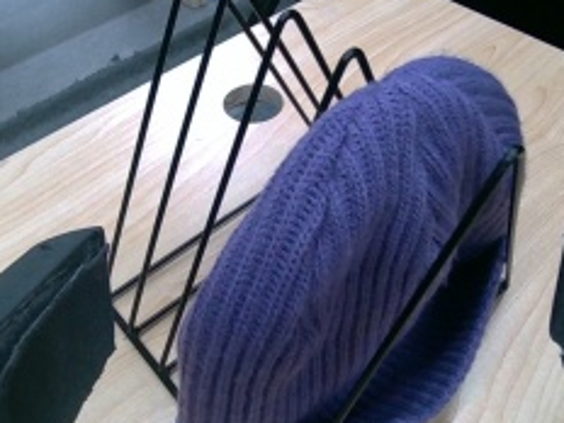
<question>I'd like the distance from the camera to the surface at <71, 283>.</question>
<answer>8.0 centimeters or so.</answer>
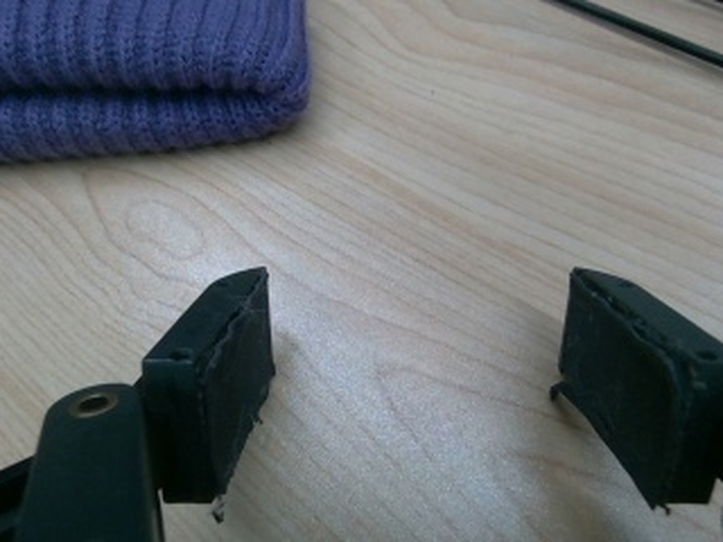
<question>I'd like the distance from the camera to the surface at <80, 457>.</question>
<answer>5.4 centimeters or so.</answer>
